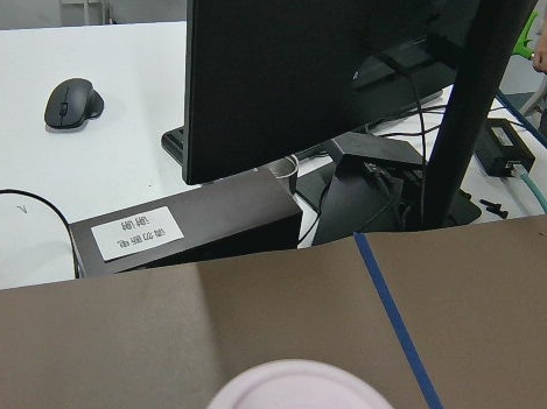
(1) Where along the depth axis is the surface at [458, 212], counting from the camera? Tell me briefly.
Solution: Somewhere near 67.1 cm.
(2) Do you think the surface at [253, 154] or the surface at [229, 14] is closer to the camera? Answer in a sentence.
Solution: It's the surface at [229, 14].
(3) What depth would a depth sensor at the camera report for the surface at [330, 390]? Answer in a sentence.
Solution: It's roughly 19.3 cm from the lens.
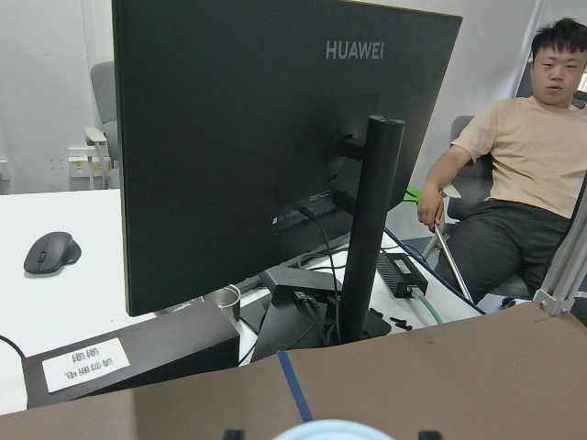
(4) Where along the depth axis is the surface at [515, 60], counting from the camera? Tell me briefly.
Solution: Somewhere near 196.8 cm.
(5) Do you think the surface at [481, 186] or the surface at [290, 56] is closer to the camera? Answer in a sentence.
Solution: It's the surface at [290, 56].
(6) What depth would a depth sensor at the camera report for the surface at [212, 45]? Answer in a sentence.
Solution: It's roughly 35.0 cm from the lens.
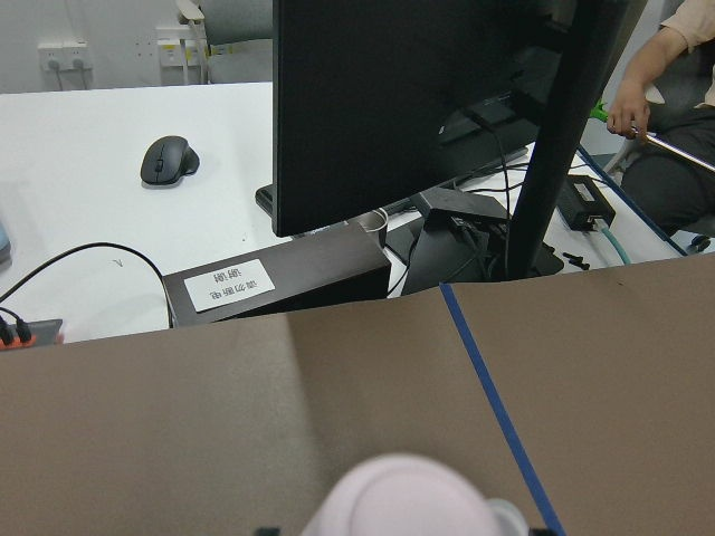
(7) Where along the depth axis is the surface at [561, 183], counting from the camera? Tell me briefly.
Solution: Somewhere near 52.5 cm.
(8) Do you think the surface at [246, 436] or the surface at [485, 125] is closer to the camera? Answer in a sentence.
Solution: It's the surface at [246, 436].
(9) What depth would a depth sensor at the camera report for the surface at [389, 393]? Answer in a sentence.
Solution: It's roughly 40.0 cm from the lens.
